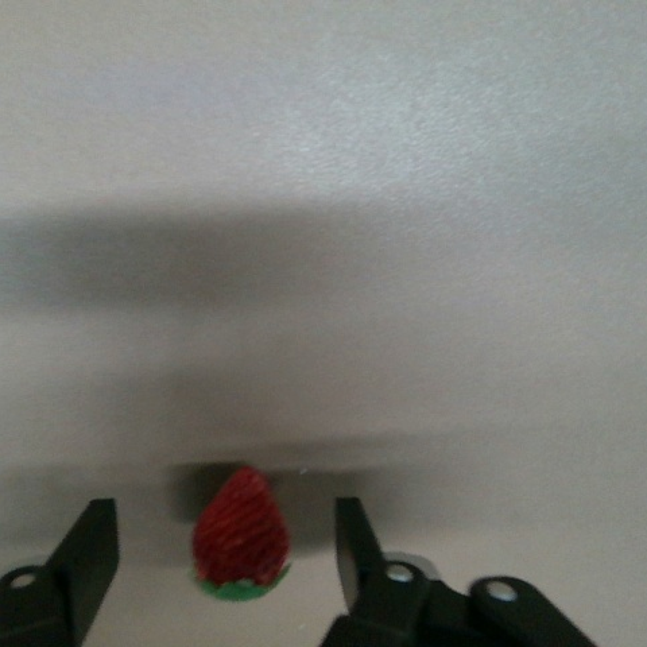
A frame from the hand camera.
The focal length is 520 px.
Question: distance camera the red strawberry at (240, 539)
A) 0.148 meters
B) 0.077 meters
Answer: A) 0.148 meters

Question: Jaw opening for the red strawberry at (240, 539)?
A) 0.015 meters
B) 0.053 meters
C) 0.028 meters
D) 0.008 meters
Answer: C) 0.028 meters

